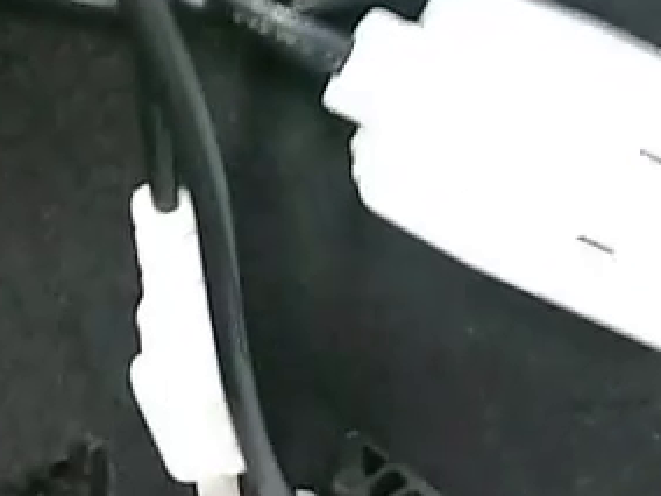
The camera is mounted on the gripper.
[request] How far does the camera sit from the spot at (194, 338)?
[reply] Roughly 5.8 inches.
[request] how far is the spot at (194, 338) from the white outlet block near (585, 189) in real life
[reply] Roughly 2.2 inches.
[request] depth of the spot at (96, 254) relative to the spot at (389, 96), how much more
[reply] Roughly 0.8 inches.
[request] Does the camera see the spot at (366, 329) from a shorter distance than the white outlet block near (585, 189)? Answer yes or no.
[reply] No.
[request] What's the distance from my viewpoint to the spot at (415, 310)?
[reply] Roughly 6.2 inches.
